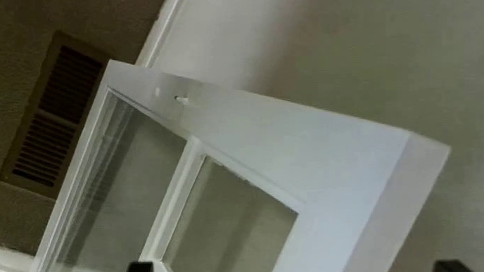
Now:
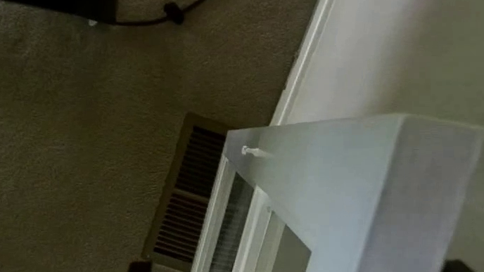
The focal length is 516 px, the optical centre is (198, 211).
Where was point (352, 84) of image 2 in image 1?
[237, 33]
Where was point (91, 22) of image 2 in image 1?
out of view
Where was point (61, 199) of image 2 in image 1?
out of view
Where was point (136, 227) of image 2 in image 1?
out of view
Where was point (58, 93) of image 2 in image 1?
out of view
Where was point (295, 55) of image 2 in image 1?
out of view
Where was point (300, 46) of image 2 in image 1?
out of view
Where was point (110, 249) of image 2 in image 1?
out of view
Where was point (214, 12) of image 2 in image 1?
out of view
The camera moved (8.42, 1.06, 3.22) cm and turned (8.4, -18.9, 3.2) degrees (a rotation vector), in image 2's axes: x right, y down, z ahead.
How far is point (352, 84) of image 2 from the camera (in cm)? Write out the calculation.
Same point in image 1: (237, 33)
Lens distortion: small
With the camera's turn undone = (237, 33) rotated by (-8.4, 18.9, -3.2) degrees = (405, 97)
Shift in x = 405 - 352 = 53 px
Pixels from centre = 405 - 198 = 207 px
Depth = (focal length × move right - pixels from centre × move ahead) / shift = (516 × 8.42 - 207 × 3.22) / 53 = (4344.72 - 666.54) / 53 = 3678.18 / 53 = 69.4 cm
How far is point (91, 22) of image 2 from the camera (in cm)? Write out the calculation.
Same point in image 1: out of view, so can't triangulate
Estimated depth ≈ 108.4 cm
